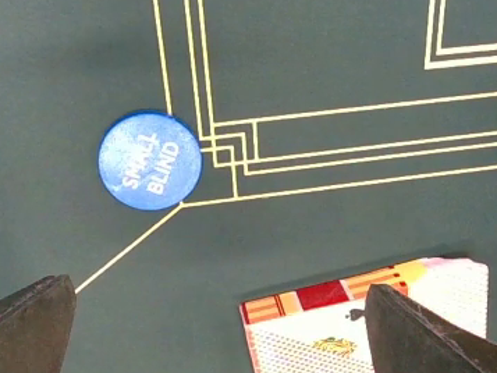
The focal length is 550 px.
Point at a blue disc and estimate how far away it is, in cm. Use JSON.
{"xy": [149, 153], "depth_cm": 25.7}
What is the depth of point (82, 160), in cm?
25.8
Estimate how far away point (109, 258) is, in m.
0.284
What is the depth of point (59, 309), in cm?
14.1
